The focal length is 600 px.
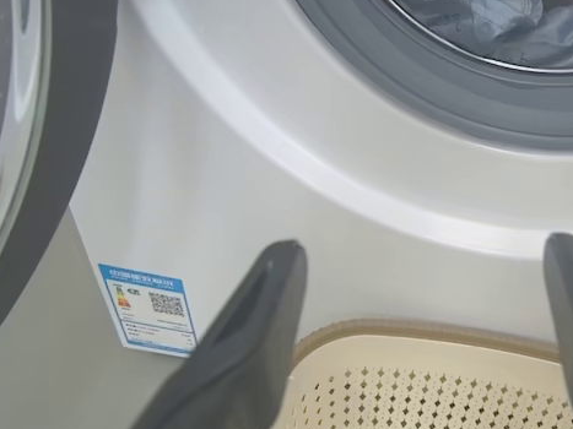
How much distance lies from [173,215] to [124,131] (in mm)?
70

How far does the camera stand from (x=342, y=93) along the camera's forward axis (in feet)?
1.155

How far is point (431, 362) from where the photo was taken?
0.465 metres

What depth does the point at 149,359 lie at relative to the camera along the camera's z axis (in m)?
0.599

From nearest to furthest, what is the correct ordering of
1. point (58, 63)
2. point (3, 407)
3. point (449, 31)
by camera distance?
point (58, 63), point (449, 31), point (3, 407)

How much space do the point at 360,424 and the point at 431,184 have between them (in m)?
0.235

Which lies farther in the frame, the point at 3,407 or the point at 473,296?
the point at 3,407

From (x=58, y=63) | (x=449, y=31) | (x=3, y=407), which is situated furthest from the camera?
(x=3, y=407)

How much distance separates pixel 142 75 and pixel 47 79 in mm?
95

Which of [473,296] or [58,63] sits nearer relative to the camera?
[58,63]

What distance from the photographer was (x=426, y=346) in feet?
1.500

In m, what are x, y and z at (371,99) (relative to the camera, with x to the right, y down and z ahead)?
(0.048, -0.066, 0.350)

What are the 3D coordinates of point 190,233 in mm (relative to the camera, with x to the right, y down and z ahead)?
(-63, 12, 449)

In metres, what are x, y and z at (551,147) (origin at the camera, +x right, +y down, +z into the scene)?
(0.156, -0.038, 0.341)

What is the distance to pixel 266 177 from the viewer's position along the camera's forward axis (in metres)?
0.391

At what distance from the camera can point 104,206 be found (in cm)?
45.3

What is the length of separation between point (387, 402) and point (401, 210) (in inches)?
7.30

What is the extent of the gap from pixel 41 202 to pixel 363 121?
0.555 feet

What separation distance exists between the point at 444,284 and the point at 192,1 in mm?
246

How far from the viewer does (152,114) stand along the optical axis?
38.1 cm

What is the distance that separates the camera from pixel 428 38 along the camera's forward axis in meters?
0.347

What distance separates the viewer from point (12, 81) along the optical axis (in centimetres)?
26.6
